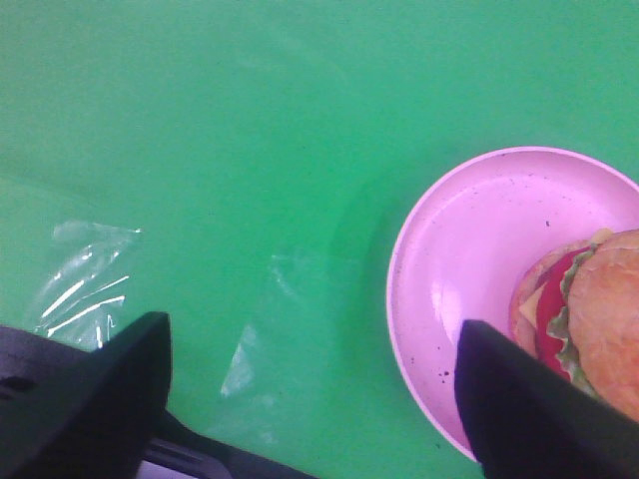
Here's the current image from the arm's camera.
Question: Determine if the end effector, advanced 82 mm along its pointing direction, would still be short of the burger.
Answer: Yep.

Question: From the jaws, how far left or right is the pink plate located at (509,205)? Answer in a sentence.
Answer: To be in line with the pink plate, the fingertips should slide 139 mm right.

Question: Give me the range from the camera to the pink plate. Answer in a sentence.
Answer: The pink plate lies at roughly 356 mm from the camera.

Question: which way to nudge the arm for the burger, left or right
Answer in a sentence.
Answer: Aligning the TCP with the burger requires a shift to the right.

